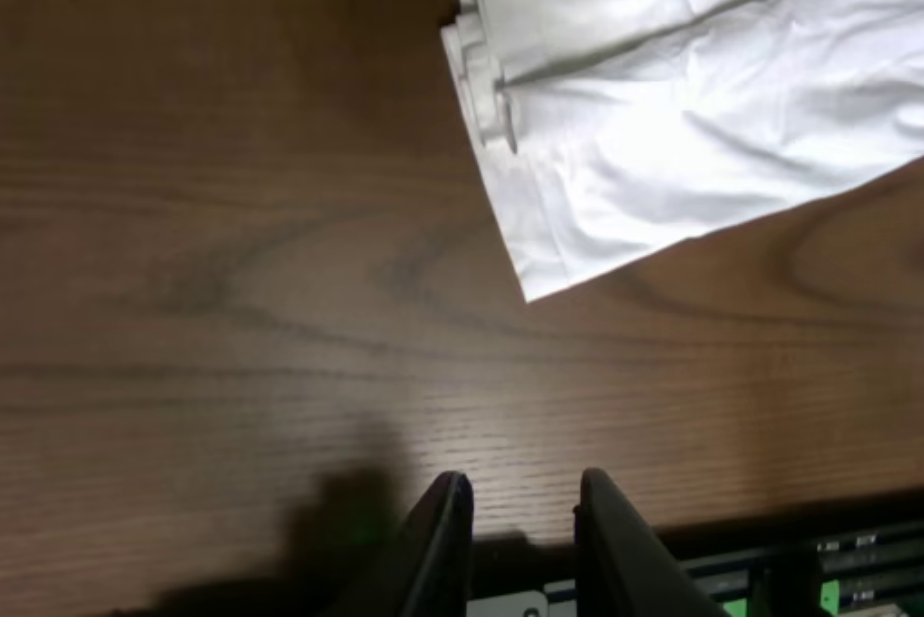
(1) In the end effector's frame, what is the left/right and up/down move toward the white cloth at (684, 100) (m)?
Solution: The gripper should go 0.082 m right and 0.032 m up.
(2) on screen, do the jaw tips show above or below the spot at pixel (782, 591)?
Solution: In the camera image, the jaw tips are above the spot at pixel (782, 591).
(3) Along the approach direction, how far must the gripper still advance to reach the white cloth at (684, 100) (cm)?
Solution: Roughly 21.7 cm.
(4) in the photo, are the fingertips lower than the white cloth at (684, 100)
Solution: Yes.
